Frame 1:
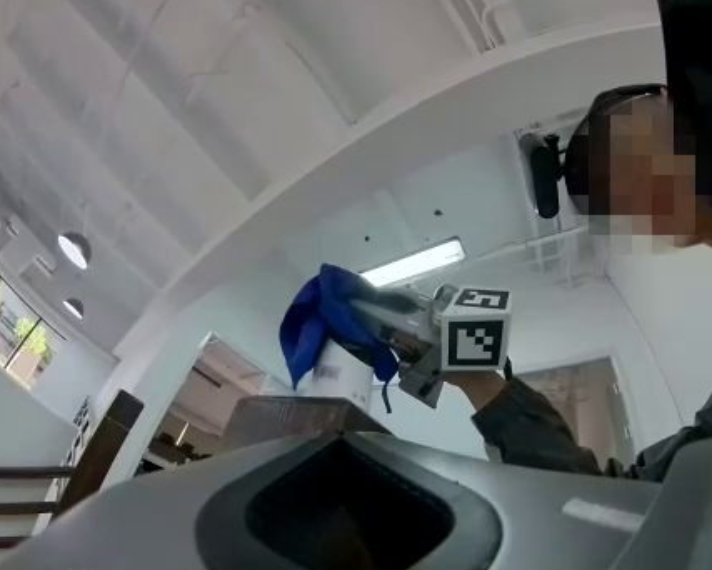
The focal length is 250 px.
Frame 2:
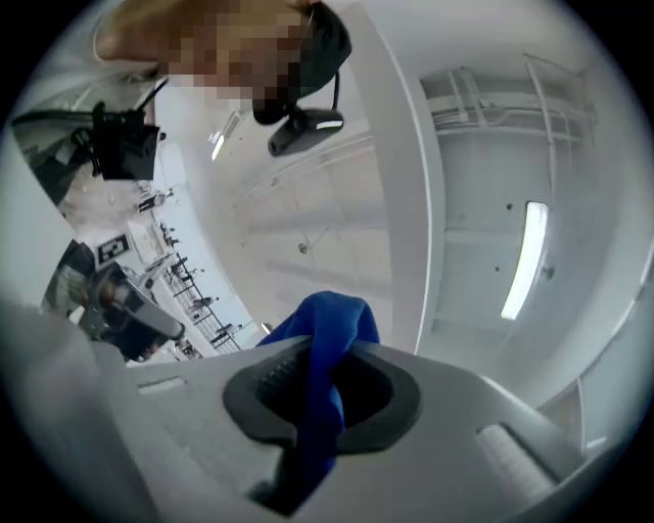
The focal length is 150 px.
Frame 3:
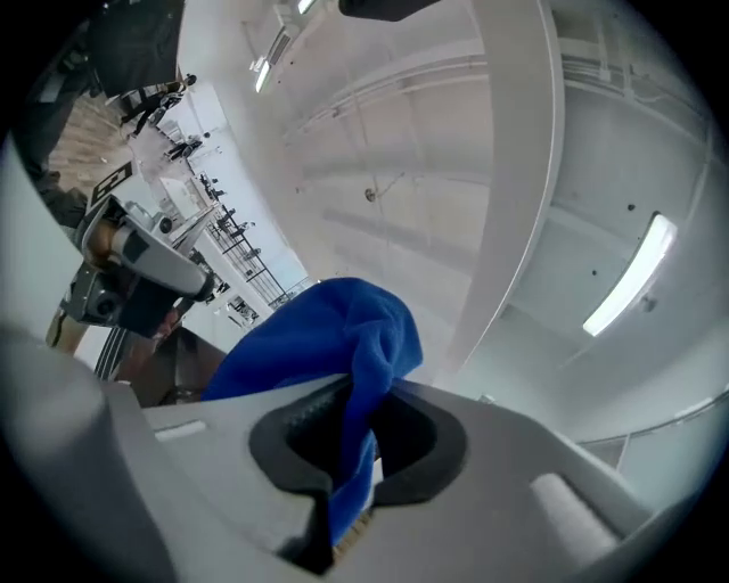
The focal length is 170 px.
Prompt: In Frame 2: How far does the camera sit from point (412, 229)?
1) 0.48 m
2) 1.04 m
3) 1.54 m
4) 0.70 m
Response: 4) 0.70 m

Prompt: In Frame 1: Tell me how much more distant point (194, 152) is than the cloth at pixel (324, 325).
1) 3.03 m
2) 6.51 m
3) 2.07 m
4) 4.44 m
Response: 3) 2.07 m

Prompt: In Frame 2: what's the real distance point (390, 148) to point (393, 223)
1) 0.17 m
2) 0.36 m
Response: 2) 0.36 m

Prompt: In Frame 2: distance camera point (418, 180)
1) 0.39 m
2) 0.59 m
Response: 2) 0.59 m

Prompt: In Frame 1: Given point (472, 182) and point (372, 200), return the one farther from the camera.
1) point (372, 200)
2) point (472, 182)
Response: 1) point (372, 200)

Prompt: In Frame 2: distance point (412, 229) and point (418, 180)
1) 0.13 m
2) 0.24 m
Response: 2) 0.24 m

